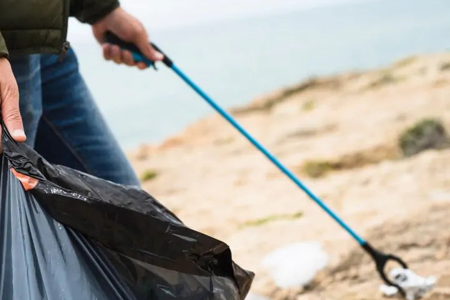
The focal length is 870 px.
### What distance separates the white debris on sand at (296,263) from the camera?
1.82 metres

### How far from the camera would you say the grabber claw at (400,277) is?
1.60 metres

### Say the depth of the black rubber grip at (133,47).
1.61 metres

### need distance the black rubber grip at (133,47) to the grabber claw at (400,277)
0.65 metres

### What distance is the surface at (198,253) from the camera at?
1.21 metres

